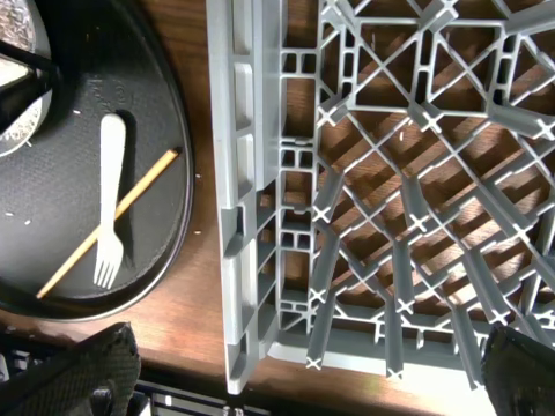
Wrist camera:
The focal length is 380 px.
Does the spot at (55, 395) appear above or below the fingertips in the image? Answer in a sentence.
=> In the image, the spot at (55, 395) is below the fingertips.
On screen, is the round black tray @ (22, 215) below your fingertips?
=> No.
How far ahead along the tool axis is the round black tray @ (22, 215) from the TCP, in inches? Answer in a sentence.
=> In the pointing direction, the distance still to close between the jaws and the round black tray @ (22, 215) is 10.1in.
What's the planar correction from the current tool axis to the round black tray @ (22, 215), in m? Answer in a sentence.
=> Aligning the claw with the round black tray @ (22, 215) in gripper coordinates takes 0.286m left and 0.088m down.
